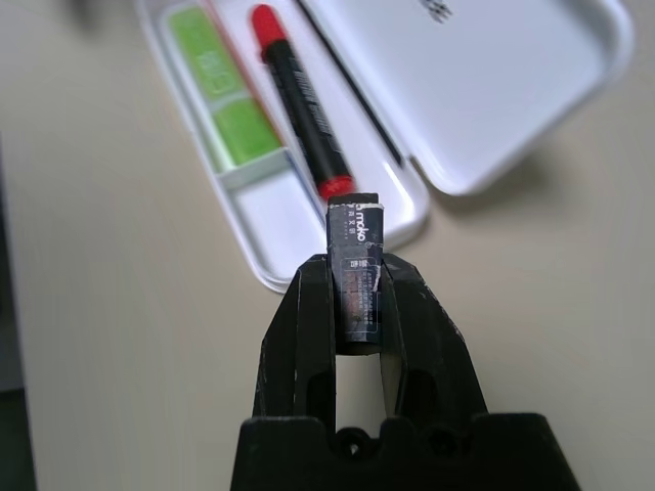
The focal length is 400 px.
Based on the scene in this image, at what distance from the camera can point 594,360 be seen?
174 millimetres

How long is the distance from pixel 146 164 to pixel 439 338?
0.173m

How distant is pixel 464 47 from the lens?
0.548 feet

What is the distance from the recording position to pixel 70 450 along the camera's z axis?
0.160m

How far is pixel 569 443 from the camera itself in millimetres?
163

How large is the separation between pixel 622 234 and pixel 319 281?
17.0cm

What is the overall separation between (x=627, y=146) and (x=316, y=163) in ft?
0.539

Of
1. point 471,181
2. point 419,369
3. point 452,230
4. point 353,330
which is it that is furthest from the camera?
point 452,230

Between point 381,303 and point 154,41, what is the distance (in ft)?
0.667

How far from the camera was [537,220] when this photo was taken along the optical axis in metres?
0.195

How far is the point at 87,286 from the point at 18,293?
30 millimetres

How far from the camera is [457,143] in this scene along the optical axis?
176 millimetres

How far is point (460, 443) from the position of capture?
6.1 cm

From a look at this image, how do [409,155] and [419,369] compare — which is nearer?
[419,369]

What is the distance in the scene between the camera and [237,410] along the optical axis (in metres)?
0.166

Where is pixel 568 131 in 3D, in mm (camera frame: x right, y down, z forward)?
(131, -60, 212)

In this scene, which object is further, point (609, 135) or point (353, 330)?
point (609, 135)

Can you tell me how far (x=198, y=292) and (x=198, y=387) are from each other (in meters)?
0.041

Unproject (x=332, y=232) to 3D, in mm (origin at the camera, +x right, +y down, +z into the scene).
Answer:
(3, -4, 117)

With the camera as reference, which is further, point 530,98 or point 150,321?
point 150,321

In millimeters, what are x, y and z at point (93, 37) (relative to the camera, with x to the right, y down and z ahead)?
(-130, -119, 228)

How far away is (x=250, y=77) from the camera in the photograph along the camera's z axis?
0.218 meters

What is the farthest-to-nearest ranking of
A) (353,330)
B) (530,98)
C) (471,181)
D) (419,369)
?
(471,181), (530,98), (353,330), (419,369)
